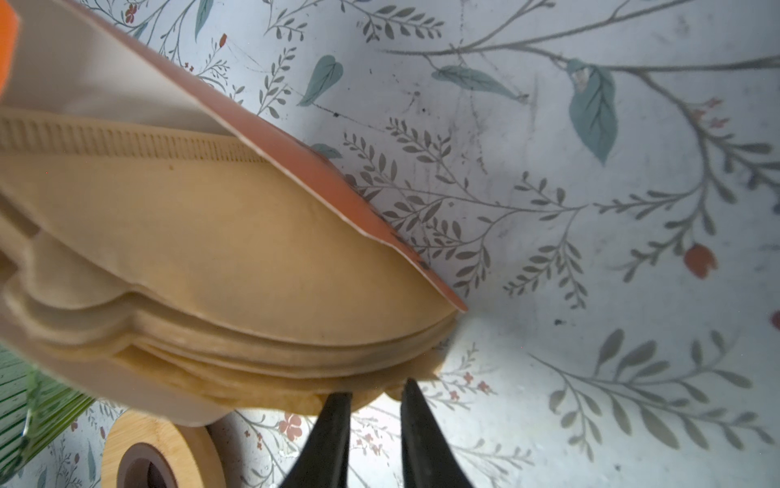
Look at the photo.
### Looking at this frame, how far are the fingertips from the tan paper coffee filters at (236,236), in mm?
66 mm

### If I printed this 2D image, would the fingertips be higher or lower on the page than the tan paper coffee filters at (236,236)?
lower

